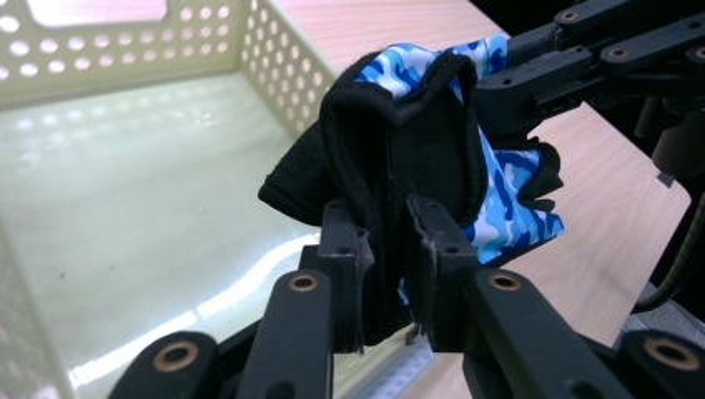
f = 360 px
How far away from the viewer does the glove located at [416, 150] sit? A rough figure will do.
10 cm

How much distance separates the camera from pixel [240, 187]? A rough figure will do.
26 cm

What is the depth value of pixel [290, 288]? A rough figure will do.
7 cm

